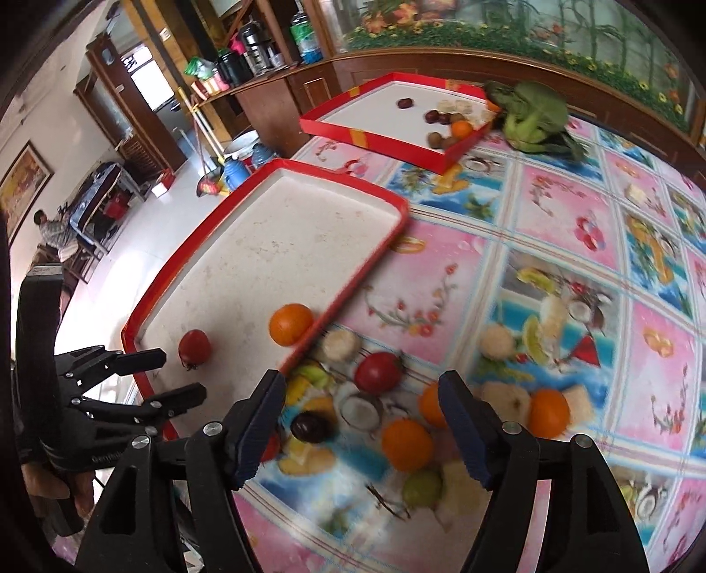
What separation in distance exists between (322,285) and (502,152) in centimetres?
29.1

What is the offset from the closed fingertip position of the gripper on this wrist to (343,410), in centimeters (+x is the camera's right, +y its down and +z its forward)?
(-1.4, 4.3, 6.1)

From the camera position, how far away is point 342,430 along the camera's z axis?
183mm

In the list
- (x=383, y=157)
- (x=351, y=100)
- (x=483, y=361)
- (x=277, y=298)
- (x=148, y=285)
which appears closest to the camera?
(x=483, y=361)

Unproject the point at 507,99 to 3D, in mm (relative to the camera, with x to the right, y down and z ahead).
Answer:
(187, -259, 233)

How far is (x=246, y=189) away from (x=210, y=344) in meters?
0.195

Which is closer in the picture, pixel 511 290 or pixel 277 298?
pixel 511 290

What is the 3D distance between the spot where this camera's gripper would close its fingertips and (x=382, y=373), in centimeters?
4.7

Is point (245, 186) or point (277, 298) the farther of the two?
point (245, 186)

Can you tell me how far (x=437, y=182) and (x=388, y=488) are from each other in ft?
0.976

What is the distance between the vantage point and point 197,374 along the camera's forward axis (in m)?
0.221

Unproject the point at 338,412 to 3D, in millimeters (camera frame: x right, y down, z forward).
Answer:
(-16, 81, 190)

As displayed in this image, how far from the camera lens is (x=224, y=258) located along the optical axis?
0.913ft

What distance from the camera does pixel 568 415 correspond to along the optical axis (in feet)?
0.402

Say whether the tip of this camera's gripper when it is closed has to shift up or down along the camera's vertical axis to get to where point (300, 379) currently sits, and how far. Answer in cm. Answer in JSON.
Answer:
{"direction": "down", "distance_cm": 2.5}

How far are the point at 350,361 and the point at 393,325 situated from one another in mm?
44

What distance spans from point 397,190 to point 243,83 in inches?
60.37

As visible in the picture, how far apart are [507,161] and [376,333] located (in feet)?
0.898

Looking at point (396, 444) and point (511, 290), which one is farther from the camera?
point (511, 290)

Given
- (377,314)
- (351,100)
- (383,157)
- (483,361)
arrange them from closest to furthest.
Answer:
(483,361)
(377,314)
(383,157)
(351,100)

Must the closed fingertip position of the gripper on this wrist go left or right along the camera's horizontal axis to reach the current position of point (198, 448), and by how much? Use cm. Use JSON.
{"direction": "left", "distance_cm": 4.8}

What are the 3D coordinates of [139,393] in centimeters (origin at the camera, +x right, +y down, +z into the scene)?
(-25.9, 10.6, 22.7)

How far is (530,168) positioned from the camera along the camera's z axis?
260 millimetres

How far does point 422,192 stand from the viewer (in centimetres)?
27.3

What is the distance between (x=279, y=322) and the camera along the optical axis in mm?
194

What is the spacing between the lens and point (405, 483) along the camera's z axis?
5.54 inches

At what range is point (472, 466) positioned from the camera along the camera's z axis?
0.069 metres
